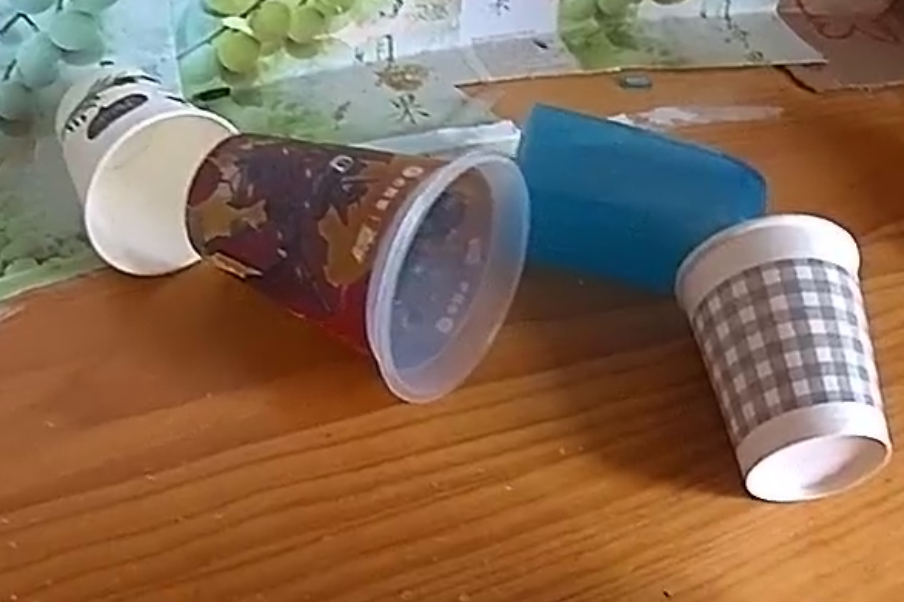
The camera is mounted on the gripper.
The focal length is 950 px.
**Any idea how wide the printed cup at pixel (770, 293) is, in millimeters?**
58 mm.

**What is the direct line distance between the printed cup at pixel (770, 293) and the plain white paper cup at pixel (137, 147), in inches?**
9.4 in.

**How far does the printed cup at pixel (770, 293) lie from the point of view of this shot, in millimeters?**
319 mm.

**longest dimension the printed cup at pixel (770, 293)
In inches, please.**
4.0 in.

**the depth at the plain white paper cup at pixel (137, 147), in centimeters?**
32.0 cm.

